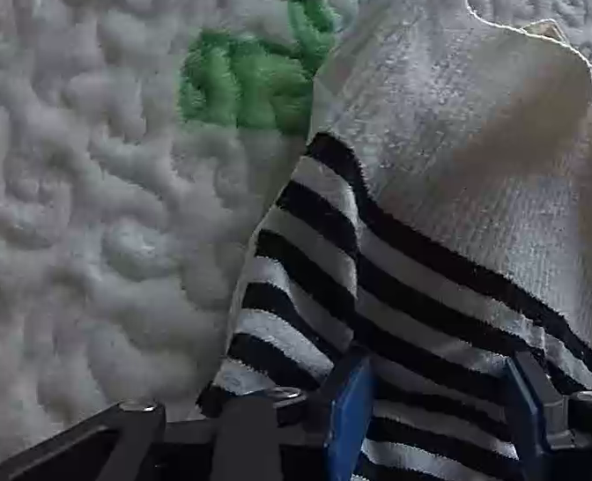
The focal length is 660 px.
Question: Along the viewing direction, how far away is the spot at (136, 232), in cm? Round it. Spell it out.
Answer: Sixteen centimetres.

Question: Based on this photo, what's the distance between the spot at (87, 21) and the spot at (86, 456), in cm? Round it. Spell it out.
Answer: Eleven centimetres.

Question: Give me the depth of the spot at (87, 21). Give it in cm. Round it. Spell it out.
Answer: Sixteen centimetres.

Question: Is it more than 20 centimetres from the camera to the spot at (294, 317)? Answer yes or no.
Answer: No.

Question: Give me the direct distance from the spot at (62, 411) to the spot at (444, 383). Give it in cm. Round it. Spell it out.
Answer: Ten centimetres.

